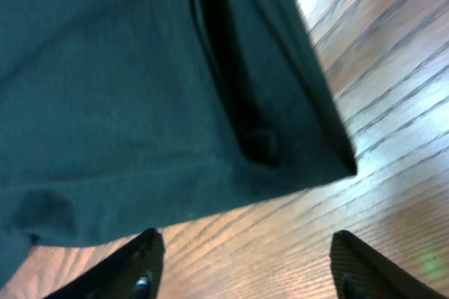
> Does the end effector need a leftward or rightward shift to align with the black fabric @ (x=150, y=124)?
left
> how much further does the gripper need to advance to be level with the black fabric @ (x=150, y=124)
Answer in cm. Digits only.
7.1
> In the gripper's frame, where vertically is the black fabric @ (x=150, y=124) compared with the gripper's line of pointing in cm? Digits only. Count up as positive.
1.6
